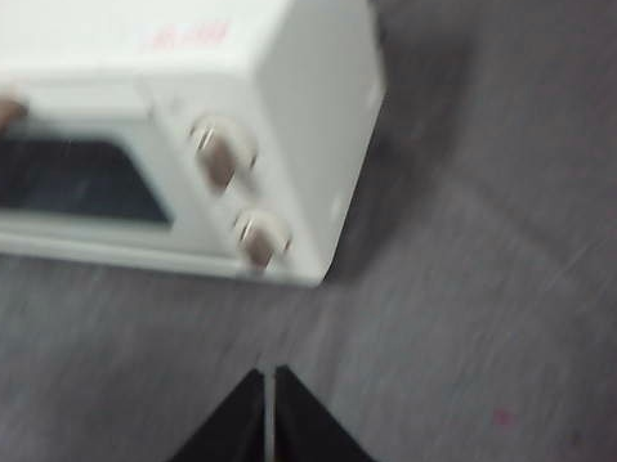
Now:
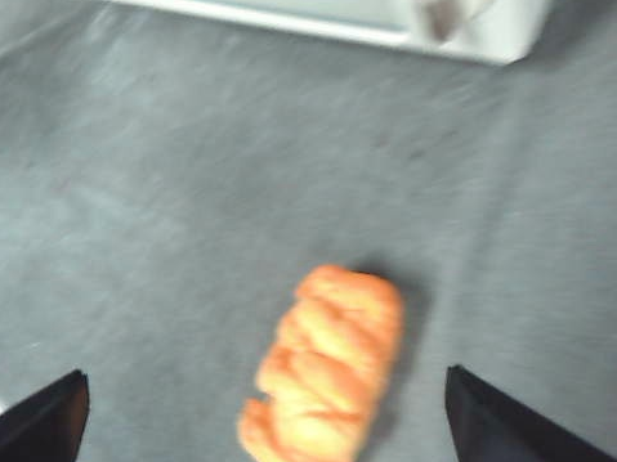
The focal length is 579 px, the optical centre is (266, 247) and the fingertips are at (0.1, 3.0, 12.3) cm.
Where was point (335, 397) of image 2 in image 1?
out of view
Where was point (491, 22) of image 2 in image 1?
[295, 256]
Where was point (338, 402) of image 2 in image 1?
out of view
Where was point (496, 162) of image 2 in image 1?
[320, 357]
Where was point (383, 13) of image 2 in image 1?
[218, 250]
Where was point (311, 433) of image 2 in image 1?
out of view
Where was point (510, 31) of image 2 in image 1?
[311, 261]
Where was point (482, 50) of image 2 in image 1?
[294, 276]
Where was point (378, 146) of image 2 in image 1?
[225, 351]
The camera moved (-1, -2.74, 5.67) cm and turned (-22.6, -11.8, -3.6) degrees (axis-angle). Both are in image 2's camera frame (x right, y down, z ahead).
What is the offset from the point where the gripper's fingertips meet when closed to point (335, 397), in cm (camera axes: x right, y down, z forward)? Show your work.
Match in image 1: out of view, so can't triangulate
Depth by eye ≈ 27.3 cm
Right of the camera = (x - centre x) · depth / focal length = (335 - 266) · 27.3 / 579 = 3.3 cm
Down from the camera = (y - centre y) · depth / focal length = (397 - 247) · 27.3 / 579 = 7.1 cm
From the fingertips = (right, down, depth) - fingertips = (3.3, 7.1, 27.3) - (0.1, 3.0, 12.3) = (3.2, 4.1, 15.0) cm
Would closing now pinch that exact spot? no
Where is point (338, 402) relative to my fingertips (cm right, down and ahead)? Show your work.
Match in image 1: out of view, so can't triangulate
Depth by eye ≈ 27.3 cm
Right of the camera = (x - centre x) · depth / focal length = (338 - 266) · 27.3 / 579 = 3.4 cm
Down from the camera = (y - centre y) · depth / focal length = (402 - 247) · 27.3 / 579 = 7.3 cm
From the fingertips = (right, down, depth) - fingertips = (3.4, 7.3, 27.3) - (0.1, 3.0, 12.3) = (3.3, 4.3, 15.0) cm
Would closing now pinch that exact spot? no
